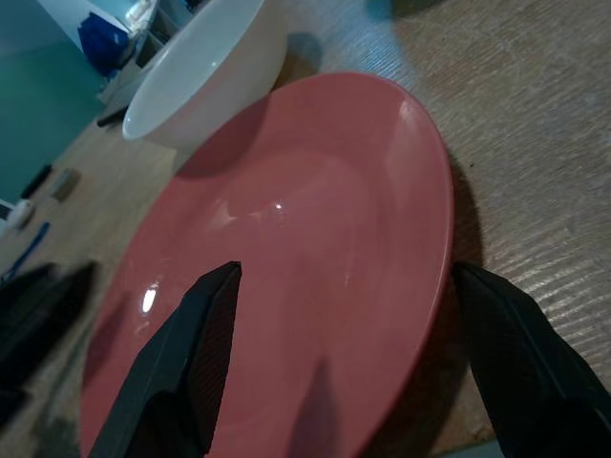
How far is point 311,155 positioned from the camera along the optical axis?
8.11 inches

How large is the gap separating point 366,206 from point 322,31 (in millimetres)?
184

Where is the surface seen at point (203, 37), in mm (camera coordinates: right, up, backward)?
(-92, 171, -344)

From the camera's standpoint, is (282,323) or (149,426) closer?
(149,426)

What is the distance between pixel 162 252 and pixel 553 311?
0.21 meters

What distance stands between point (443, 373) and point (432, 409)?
0.01m

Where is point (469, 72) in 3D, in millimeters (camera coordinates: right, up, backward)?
(70, 69, -169)

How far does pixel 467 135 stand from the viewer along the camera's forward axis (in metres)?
0.15

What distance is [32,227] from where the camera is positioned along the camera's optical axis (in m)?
0.59

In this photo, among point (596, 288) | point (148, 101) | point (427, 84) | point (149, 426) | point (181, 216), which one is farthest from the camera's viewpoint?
point (148, 101)

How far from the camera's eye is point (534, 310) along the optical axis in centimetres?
8.0

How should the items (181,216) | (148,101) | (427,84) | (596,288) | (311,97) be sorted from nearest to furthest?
(596,288), (427,84), (311,97), (181,216), (148,101)

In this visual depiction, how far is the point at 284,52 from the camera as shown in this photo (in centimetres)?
26.6

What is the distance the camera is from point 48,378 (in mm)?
278

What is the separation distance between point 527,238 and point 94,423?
0.662ft

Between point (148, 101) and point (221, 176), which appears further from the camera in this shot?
point (148, 101)

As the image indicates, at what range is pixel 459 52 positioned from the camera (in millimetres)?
179

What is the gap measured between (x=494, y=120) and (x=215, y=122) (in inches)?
6.68

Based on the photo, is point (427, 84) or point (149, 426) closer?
point (149, 426)

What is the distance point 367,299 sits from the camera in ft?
0.45

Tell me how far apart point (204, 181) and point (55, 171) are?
0.62 metres

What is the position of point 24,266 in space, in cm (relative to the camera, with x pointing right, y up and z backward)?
(-36.5, -4.5, -50.3)

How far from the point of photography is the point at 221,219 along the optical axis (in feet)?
0.76
